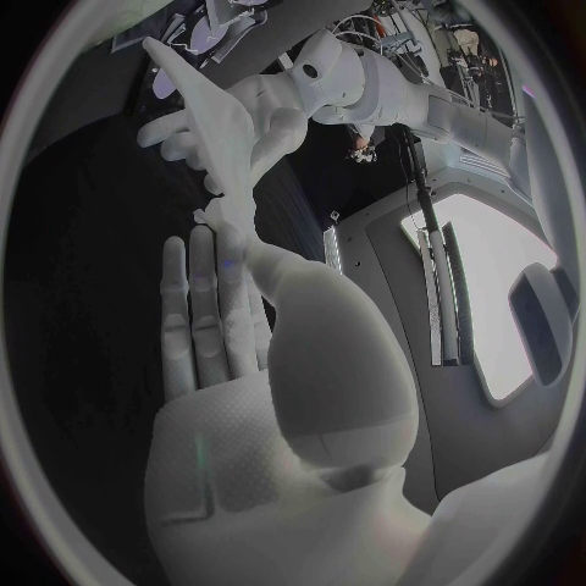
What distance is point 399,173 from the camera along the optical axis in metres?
2.083

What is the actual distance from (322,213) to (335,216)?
240mm

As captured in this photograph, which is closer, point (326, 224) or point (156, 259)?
point (156, 259)

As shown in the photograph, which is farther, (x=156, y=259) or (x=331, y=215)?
(x=331, y=215)

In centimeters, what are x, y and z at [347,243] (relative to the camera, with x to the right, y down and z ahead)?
(95.7, -63.4, 251.2)

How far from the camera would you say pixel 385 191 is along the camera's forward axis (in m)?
2.342

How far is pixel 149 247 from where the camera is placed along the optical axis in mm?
393

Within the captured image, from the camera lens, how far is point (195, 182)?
1.973 ft

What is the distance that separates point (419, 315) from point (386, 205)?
171.1 cm

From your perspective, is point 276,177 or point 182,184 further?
point 276,177

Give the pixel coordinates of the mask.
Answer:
(209, 128)

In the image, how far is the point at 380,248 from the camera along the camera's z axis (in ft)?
6.412

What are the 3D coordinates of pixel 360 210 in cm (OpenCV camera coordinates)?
(133.4, -120.7, 270.9)

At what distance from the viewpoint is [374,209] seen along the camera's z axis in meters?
2.440

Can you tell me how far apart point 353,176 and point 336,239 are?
0.942m

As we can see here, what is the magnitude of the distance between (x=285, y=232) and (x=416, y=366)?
1450mm

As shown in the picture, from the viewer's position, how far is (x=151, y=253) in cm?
39.9

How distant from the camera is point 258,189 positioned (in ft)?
3.809
